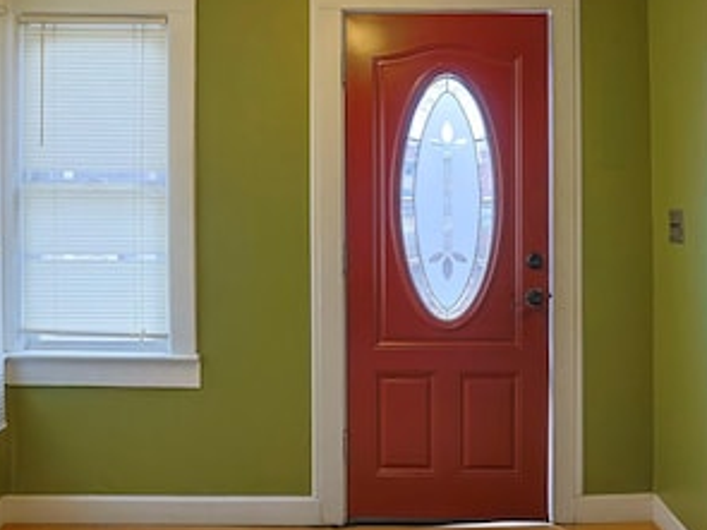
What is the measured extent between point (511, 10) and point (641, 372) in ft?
5.17

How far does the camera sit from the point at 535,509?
3.04 meters

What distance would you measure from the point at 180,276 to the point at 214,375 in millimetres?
423

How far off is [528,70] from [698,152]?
774 mm

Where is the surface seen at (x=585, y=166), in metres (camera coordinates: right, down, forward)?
(0.96, -0.41, 2.86)

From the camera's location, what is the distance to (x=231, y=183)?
2.91 meters

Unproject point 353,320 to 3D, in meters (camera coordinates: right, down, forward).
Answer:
(0.01, 0.21, 3.00)

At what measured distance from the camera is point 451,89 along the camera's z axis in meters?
2.88

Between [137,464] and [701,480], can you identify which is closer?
[701,480]

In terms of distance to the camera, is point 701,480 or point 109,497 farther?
point 109,497

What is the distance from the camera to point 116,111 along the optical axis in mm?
2885

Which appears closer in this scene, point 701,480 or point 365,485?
point 701,480

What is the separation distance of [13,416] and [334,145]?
1.69 m

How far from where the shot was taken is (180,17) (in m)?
2.82

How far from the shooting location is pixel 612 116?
283 centimetres

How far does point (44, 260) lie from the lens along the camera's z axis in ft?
9.78

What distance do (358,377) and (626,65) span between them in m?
1.69

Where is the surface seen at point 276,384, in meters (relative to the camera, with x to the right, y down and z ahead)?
(-0.30, 0.47, 3.02)

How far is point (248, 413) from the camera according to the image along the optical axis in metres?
3.04

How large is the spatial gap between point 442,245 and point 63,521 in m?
1.87

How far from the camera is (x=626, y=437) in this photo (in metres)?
2.98
